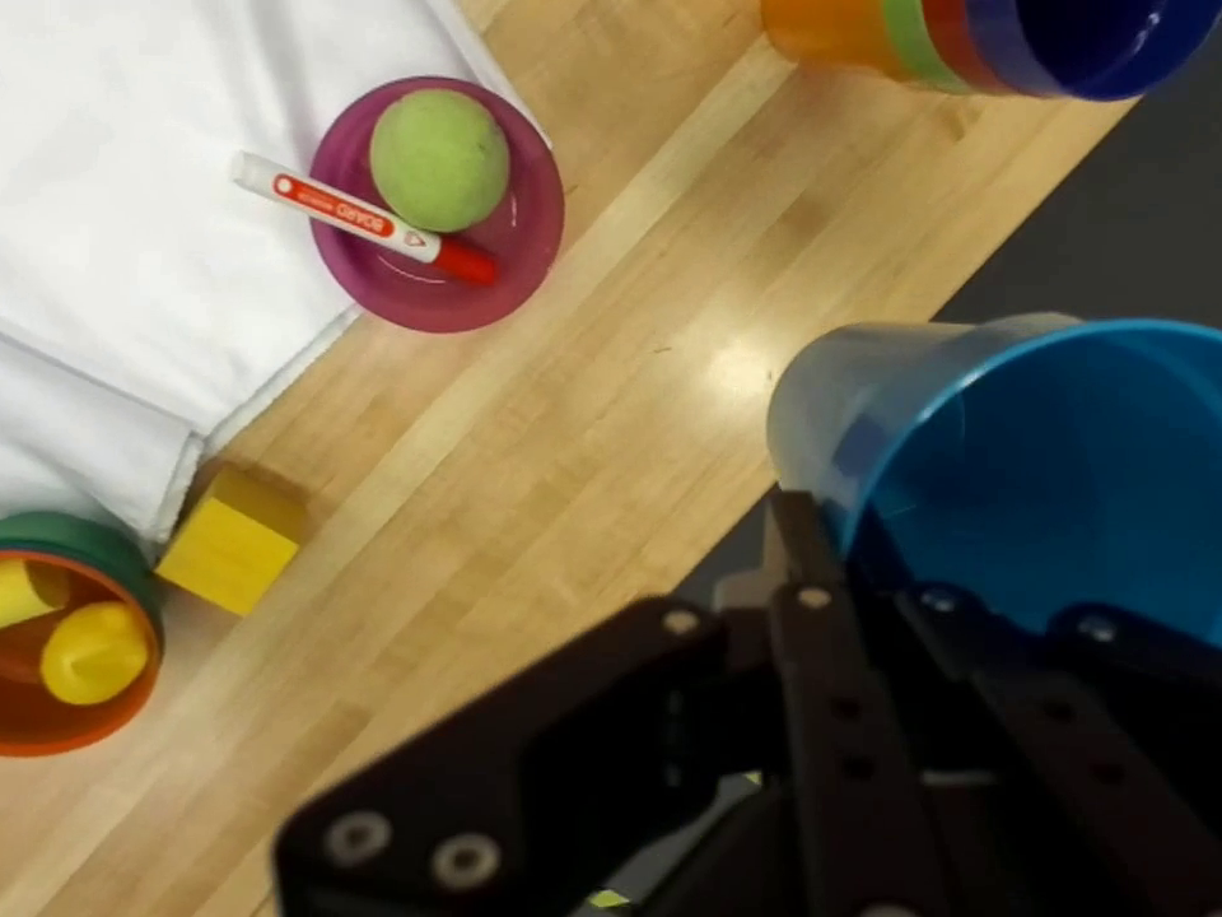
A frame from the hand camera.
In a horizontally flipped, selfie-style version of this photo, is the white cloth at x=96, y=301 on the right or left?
right

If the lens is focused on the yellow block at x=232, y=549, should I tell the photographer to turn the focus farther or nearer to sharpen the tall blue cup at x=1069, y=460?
nearer

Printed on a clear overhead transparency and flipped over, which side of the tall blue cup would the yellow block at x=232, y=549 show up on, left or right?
right

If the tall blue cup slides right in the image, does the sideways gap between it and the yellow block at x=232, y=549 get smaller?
no

